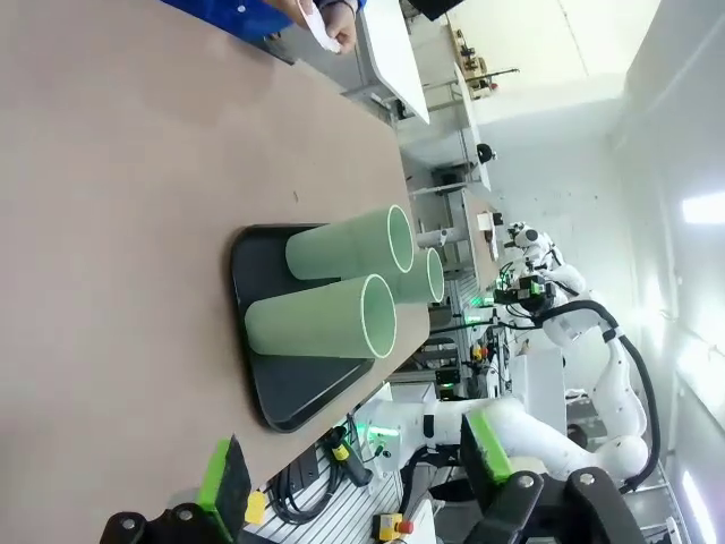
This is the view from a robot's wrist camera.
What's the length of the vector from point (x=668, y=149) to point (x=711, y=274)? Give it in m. 1.156
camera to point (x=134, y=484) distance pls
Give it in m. 0.291
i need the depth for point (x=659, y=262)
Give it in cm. 348.7
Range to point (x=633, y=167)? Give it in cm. 374.5
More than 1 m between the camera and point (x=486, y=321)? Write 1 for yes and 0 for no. 1
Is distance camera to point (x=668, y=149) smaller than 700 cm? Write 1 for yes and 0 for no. 1
